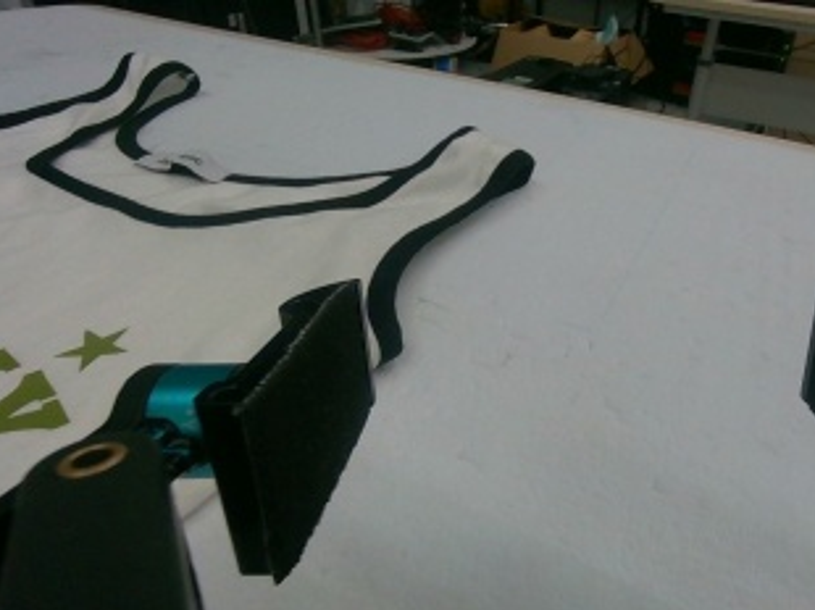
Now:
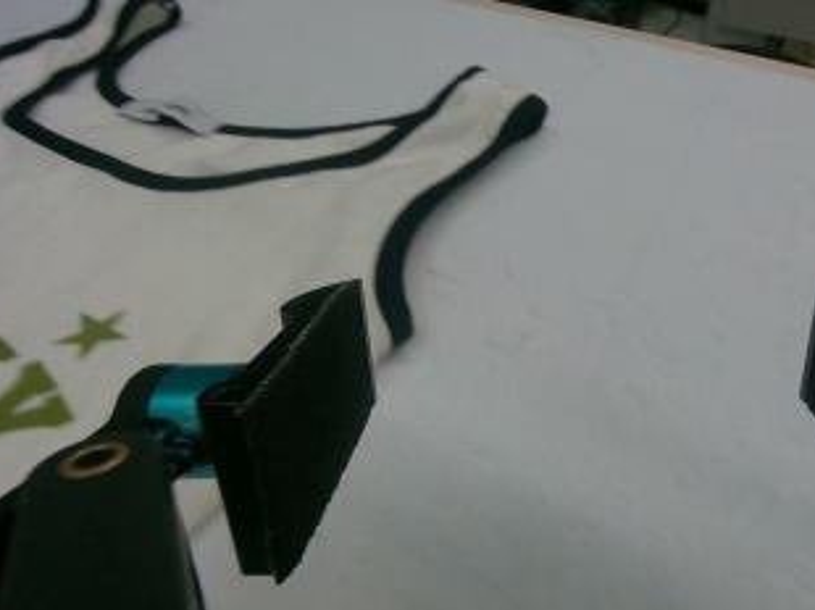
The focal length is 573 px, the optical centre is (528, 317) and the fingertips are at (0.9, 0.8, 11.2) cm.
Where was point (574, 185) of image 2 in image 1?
[559, 228]
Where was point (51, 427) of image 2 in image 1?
[49, 429]
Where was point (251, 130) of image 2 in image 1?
[257, 179]
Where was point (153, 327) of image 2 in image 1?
[154, 342]
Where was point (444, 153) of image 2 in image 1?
[437, 198]
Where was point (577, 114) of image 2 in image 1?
[562, 171]
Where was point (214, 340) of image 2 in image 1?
[211, 351]
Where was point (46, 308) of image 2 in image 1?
[50, 325]
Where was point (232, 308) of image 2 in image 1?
[230, 325]
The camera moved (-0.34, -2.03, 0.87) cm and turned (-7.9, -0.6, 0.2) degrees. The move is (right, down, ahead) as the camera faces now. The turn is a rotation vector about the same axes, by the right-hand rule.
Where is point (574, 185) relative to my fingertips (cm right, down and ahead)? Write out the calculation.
In image 1: (559, 228)
Lens distortion: small
Corrected for the turn = (559, 228) rotated by (7.9, 0.6, -0.2) degrees = (566, 145)
Shift in y = 145 − 185 = -40 px
Pixels from centre = 145 − 317 = -172 px
Depth = (focal length × move down − pixels from centre × move ahead) / shift = (573 × (-2.03) − (-172) × 0.87) / (-40) = (-1163.19 − (-149.64)) / (-40) = -1013.55 / (-40) = 25.3 cm
Right of the camera = (x − centre x) × depth / focal length = (574 − 528) × 25.3 / 573 = 2.0 cm
Down from the camera = (y − centre y) × depth / focal length = (185 − 317) × 25.3 / 573 = -5.8 cm
From the fingertips = (right, down, depth) − fingertips = (2.0, -5.8, 25.3) − (0.9, 0.8, 11.2) = (1.1, -6.6, 14.1) cm
Would closing now pinch that exact spot? no
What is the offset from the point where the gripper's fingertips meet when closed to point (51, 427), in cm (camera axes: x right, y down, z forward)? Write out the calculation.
In image 1: (49, 429)
Lens distortion: small
Corrected for the turn = (49, 429) rotated by (7.9, 0.6, -0.2) degrees = (67, 350)
Shift in y = 350 − 427 = -77 px
Pixels from centre = 350 − 317 = 33 px
Depth = (focal length × move down − pixels from centre × move ahead) / shift = (573 × (-2.03) − 33 × 0.87) / (-77) = (-1163.19 − 28.71) / (-77) = -1191.9 / (-77) = 15.5 cm
Right of the camera ≈ -13.1 cm
Down from the camera ≈ 3.0 cm
From the fingertips = (right, down, depth) − fingertips = (-13.1, 3.0, 15.5) − (0.9, 0.8, 11.2) = (-14.0, 2.2, 4.3) cm
Would closing now pinch that exact spot? no
